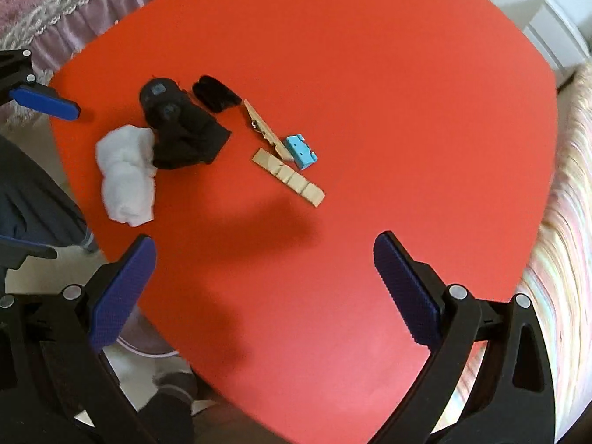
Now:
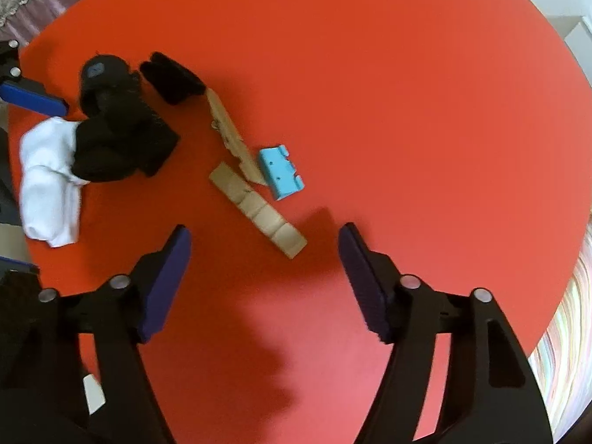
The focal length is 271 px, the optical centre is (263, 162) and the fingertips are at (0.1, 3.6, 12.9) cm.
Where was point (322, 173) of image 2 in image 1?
[330, 149]
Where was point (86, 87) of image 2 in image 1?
[152, 102]
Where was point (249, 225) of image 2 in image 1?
[285, 187]
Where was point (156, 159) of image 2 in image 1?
[217, 149]
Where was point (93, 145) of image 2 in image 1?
[176, 142]
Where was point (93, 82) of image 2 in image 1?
[159, 98]
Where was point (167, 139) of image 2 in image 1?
[225, 134]
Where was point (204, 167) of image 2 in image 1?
[248, 153]
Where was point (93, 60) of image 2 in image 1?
[152, 82]
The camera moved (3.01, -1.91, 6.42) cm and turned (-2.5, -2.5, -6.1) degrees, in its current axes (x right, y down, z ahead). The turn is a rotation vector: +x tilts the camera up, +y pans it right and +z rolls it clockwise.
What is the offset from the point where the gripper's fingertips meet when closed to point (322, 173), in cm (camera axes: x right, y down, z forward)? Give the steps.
Same point in image 1: (330, 149)
Lens distortion: small
Without the rotation = (330, 149) rotated by (2.5, 2.5, 6.1) degrees = (345, 145)
Parallax in y = 145 - 173 = -28 px
Pixels from centre = 145 - 162 = -17 px
Depth = (focal length · move down - pixels from centre · move ahead) / parallax = (271 · (-1.91) - (-17) · 6.42) / (-28) = (-517.61 - (-109.14)) / (-28) = -408.47 / (-28) = 14.6 cm
Right of the camera = (x - centre x) · depth / focal length = (322 - 263) · 14.6 / 271 = 3.2 cm
Down from the camera = (y - centre y) · depth / focal length = (173 - 162) · 14.6 / 271 = 0.6 cm
Offset = (right, down, depth) - fingertips = (3.2, 0.6, 14.6) - (0.1, 3.6, 12.9) = (3.1, -3.0, 1.7) cm
Between the fingers? no
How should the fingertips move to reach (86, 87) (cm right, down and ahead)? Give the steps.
Same point in image 1: (152, 102)
Lens distortion: too large to triangulate
Depth ≈ 12.4 cm
Right of the camera ≈ -10.0 cm
Down from the camera ≈ -4.2 cm
Offset = (right, down, depth) - fingertips = (-10.0, -4.2, 12.4) - (0.1, 3.6, 12.9) = (-10.1, -7.8, -0.5) cm
Between the fingers? no
